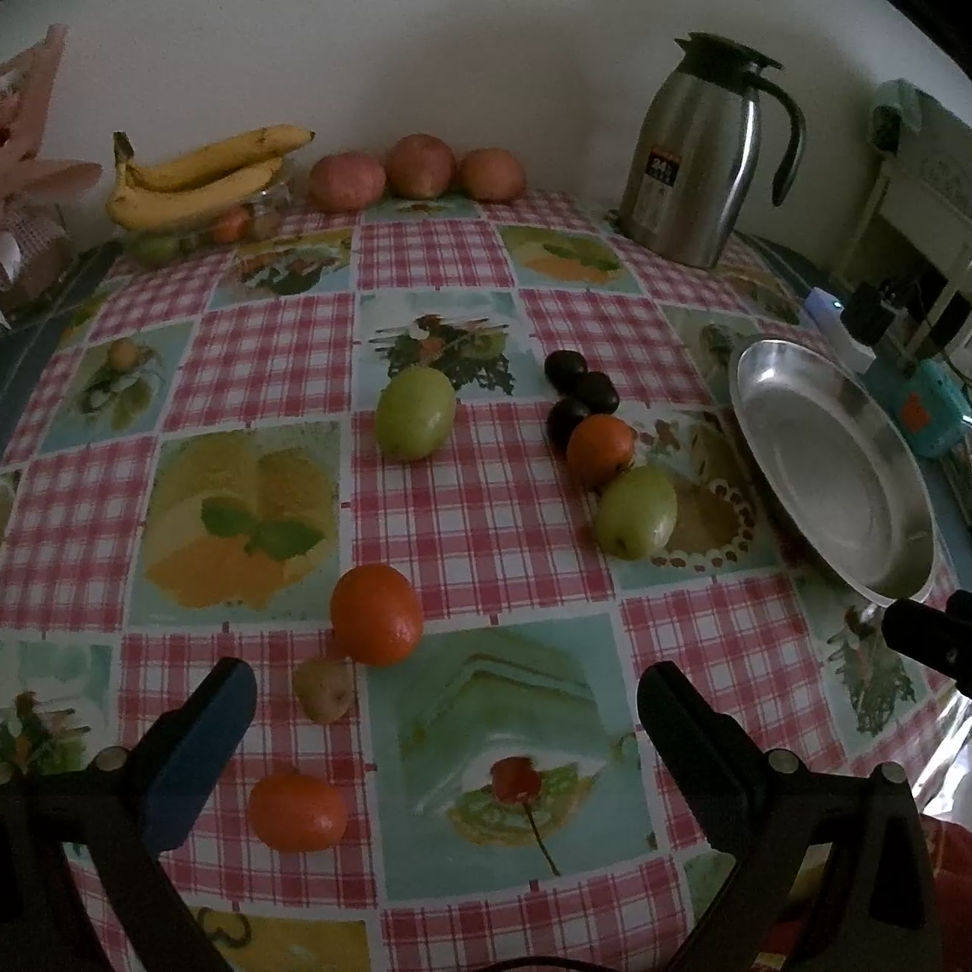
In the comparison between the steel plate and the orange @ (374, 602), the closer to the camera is the orange.
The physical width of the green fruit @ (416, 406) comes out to 37 millimetres.
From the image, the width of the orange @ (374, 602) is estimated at 35 millimetres.
